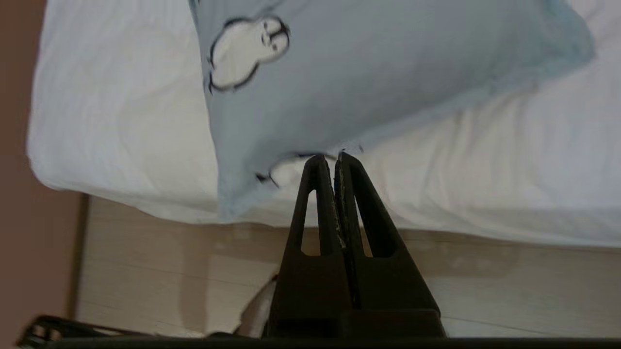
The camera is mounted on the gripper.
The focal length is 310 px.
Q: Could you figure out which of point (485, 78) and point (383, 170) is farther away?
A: Point (383, 170)
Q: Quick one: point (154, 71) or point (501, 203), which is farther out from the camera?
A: Point (154, 71)
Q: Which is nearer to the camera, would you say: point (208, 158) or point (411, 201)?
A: Point (411, 201)
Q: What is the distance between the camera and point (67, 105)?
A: 64.8 cm
